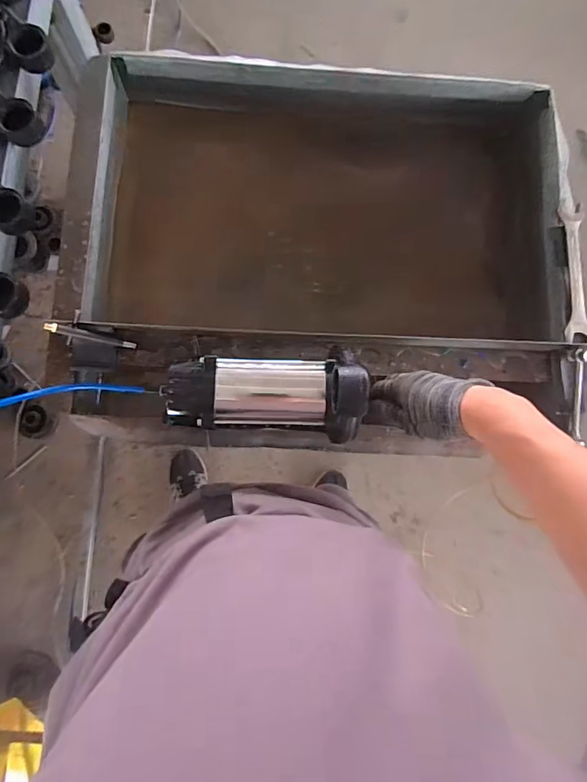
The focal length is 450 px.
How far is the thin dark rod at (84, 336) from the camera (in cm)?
59.4
